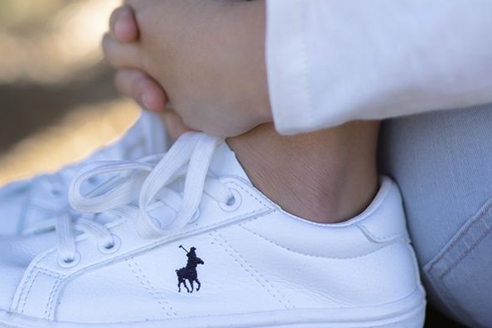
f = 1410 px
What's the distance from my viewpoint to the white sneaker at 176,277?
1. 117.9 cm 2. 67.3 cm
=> 2. 67.3 cm
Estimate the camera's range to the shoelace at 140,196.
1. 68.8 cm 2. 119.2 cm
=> 1. 68.8 cm
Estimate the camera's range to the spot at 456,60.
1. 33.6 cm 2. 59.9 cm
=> 2. 59.9 cm
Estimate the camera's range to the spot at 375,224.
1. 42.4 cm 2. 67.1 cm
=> 2. 67.1 cm
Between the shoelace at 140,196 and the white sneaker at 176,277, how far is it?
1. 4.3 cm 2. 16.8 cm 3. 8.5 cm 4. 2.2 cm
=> 1. 4.3 cm
